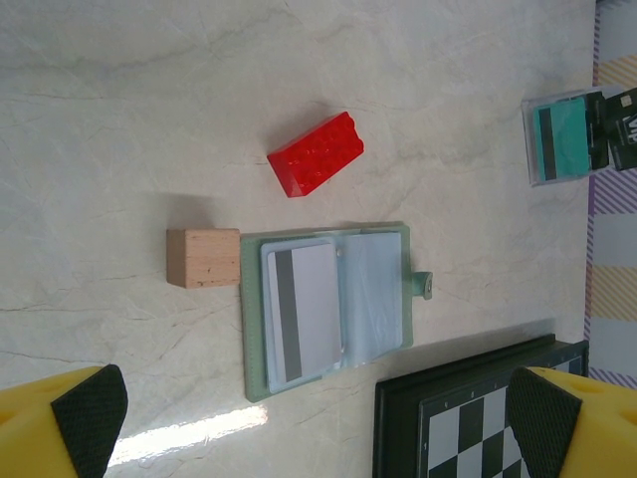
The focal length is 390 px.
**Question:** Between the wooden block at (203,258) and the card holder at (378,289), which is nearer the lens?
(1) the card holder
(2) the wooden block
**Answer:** 2

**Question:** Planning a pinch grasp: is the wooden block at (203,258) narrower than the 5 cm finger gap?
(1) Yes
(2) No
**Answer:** 1

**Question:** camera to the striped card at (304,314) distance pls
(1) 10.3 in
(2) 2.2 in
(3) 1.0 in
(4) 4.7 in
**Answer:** 1

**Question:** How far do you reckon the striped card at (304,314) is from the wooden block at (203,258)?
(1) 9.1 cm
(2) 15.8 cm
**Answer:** 1

